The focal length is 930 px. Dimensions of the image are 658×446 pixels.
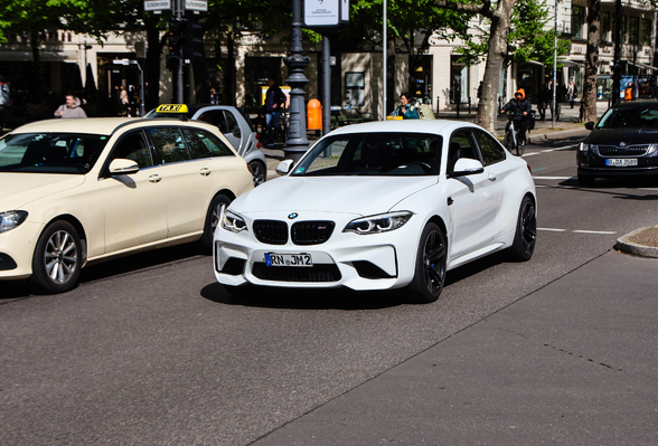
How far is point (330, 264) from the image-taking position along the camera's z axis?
7120 millimetres

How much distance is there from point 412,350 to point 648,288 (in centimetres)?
307

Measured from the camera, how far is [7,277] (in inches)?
309

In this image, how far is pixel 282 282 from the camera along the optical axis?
7.30 metres

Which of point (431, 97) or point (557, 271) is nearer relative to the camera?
point (557, 271)

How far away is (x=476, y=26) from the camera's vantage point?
188 ft

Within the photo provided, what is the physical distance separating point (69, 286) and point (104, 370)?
2789mm

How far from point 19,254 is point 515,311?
13.5ft

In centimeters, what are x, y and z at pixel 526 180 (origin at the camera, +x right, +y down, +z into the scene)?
(205, -44, 969)

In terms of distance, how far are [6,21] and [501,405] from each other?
92.5ft

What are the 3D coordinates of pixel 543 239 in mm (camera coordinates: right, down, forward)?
(2587, 203, 11242)

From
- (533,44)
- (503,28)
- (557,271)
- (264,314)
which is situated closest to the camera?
(264,314)

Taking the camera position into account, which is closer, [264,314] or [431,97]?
[264,314]

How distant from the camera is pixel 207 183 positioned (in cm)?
1027

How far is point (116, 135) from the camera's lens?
30.3ft

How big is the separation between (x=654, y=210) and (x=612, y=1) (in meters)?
60.2

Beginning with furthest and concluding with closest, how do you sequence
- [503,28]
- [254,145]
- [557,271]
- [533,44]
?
[533,44] > [503,28] > [254,145] > [557,271]

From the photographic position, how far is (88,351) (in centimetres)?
624

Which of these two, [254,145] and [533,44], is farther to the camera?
[533,44]

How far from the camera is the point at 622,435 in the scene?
4471 millimetres

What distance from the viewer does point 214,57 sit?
50.7 meters

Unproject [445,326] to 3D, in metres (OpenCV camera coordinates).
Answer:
(0.85, 0.76, 6.80)

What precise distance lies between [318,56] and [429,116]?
105 ft
